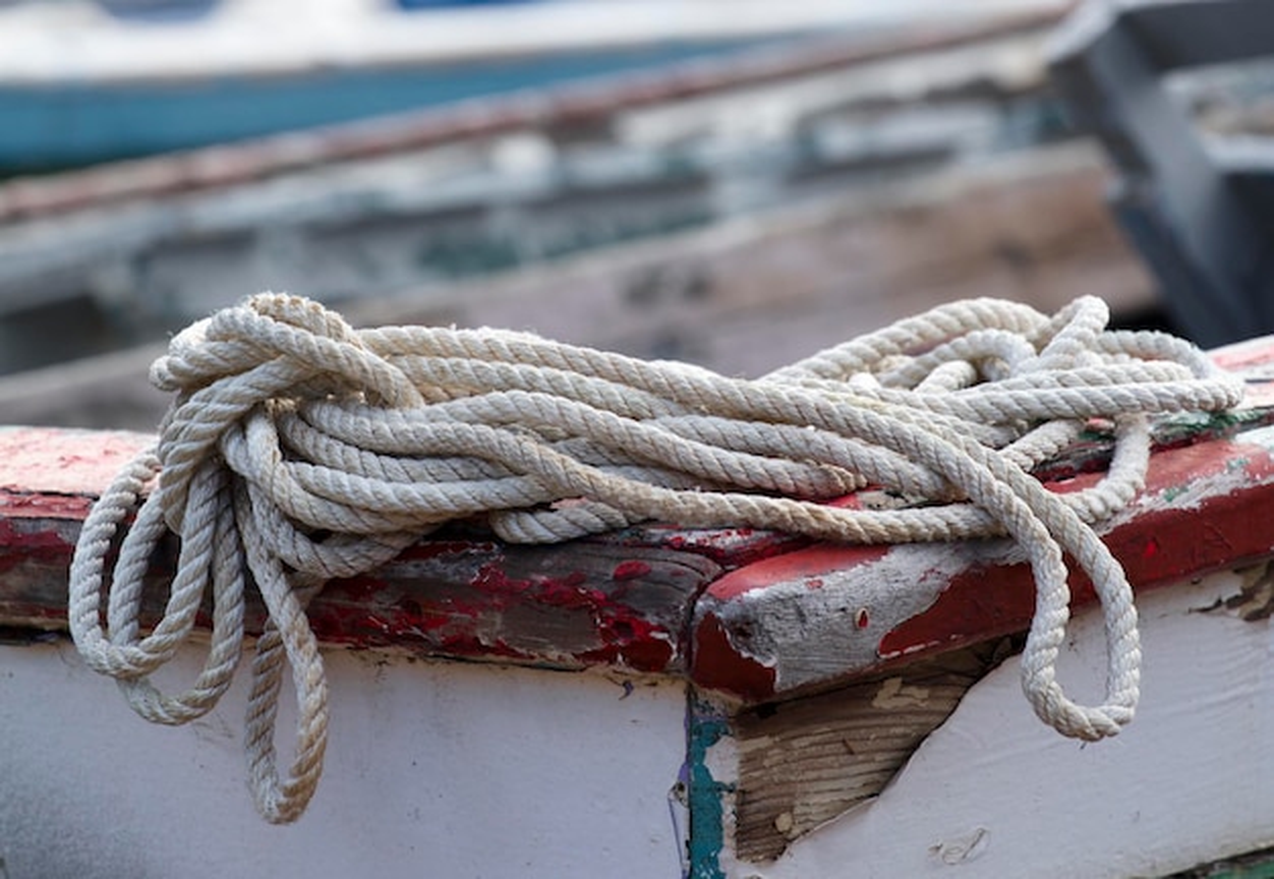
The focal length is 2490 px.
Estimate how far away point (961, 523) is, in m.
1.113
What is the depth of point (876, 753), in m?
1.165
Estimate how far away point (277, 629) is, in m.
1.134
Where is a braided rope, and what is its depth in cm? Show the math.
Position in the image: (615, 450)
Opposite edges: (86, 523), (1234, 401)
Size in the image = sqrt((1234 - 86)^2 + (523 - 401)^2) = 1154 px
Real size: about 52.0 cm
Distance from the camera = focal length * real size / size in the image = 2490 * 52.0 / 1154 = 112.2 cm
